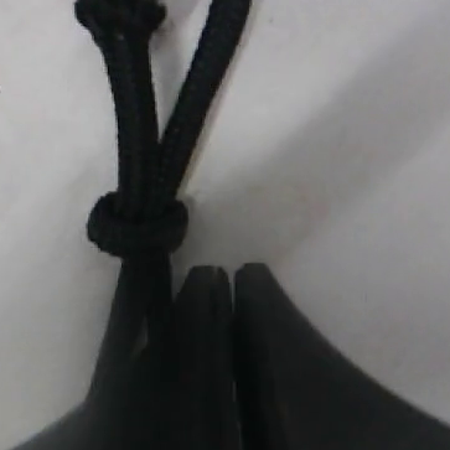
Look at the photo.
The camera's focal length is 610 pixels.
The alignment correction needed for the knot at pixel <120, 237> in the gripper's own frame is 2.3 centimetres to the left and 1.7 centimetres up.
The forward distance from the fingertips along the gripper's axis to the knot at pixel <120, 237> is 0.9 centimetres.
